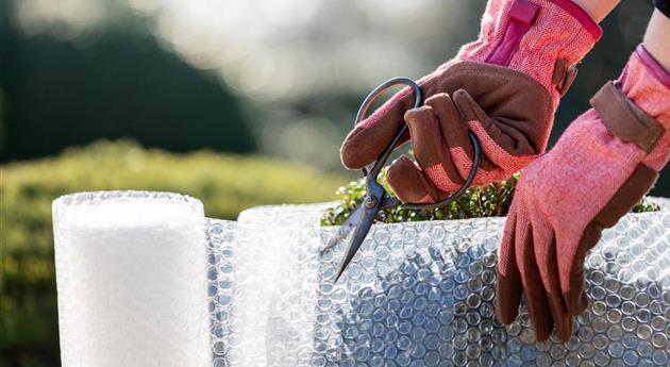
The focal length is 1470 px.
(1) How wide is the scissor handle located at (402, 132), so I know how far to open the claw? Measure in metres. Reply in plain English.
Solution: It's about 0.093 m across.
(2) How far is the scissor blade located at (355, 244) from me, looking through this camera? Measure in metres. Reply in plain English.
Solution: It's about 1.158 m away.
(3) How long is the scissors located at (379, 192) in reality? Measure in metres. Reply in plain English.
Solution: Maybe 0.165 m.
